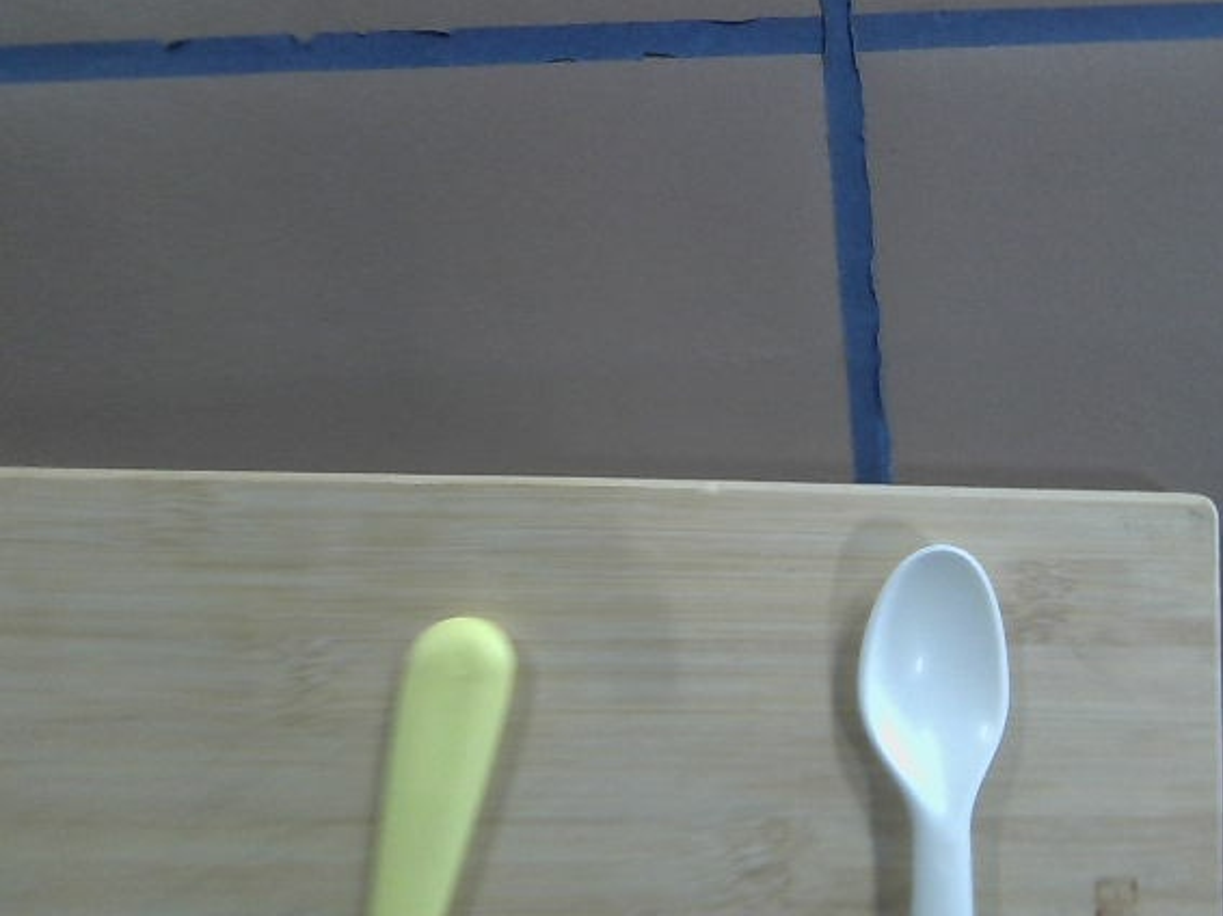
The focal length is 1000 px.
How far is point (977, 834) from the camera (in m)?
0.224
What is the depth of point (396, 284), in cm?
24.3
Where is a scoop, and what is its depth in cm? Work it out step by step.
Position in the image: (934, 655)
Opposite edges: (867, 730), (1001, 730)
Size in pixels = 1001 - 867 = 134 px
True size ≈ 3.0 cm
Distance = focal length × true size / size in pixels = 1000 × 3.0 / 134 = 22.4 cm
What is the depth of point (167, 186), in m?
0.242
